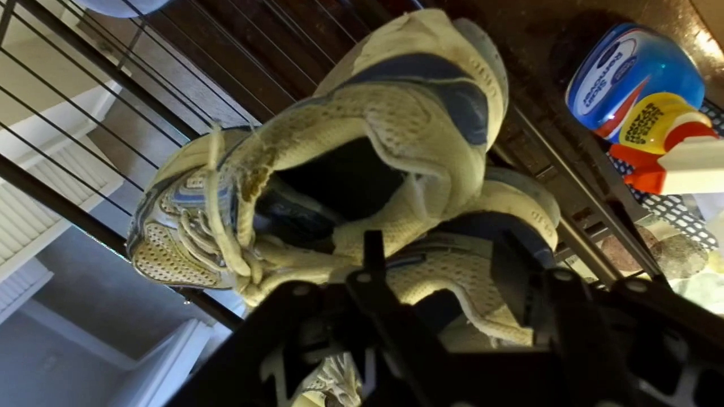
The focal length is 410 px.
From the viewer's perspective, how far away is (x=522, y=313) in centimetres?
13.9

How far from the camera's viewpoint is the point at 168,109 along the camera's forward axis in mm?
477

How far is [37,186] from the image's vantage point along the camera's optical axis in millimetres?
331

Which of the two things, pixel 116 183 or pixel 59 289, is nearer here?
pixel 116 183

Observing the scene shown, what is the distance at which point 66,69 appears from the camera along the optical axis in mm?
1188

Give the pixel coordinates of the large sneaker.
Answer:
[396, 102]

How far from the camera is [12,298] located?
1.72 m

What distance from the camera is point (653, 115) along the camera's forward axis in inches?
14.36

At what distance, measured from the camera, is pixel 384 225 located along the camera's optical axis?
183 mm

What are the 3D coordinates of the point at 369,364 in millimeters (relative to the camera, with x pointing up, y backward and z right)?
(-41, -107, 1)

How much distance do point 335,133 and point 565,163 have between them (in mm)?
348

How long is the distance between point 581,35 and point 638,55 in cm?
10.1

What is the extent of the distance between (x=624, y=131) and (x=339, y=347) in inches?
15.36

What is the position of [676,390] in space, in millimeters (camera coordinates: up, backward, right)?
(-48, -107, 80)

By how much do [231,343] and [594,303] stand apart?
0.09 metres

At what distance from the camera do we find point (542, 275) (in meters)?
0.13

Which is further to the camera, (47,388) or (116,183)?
(47,388)

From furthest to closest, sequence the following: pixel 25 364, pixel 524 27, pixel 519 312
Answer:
1. pixel 25 364
2. pixel 524 27
3. pixel 519 312
